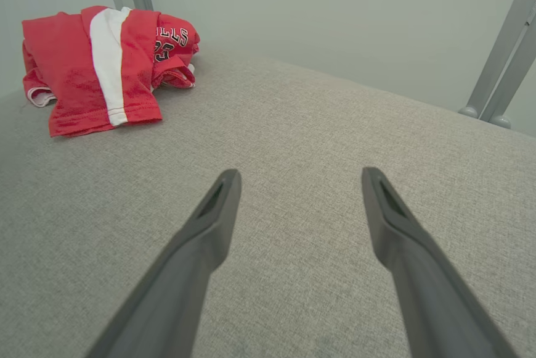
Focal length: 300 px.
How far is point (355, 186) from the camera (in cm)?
27.2
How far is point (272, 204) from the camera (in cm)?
25.5
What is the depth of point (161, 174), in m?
0.280
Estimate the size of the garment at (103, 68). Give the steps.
Real size ≈ 23.3 cm
Opposite edges: (23, 82), (195, 52)
Apparent size = sqrt((195 - 23)^2 + (82 - 52)^2) = 175 px
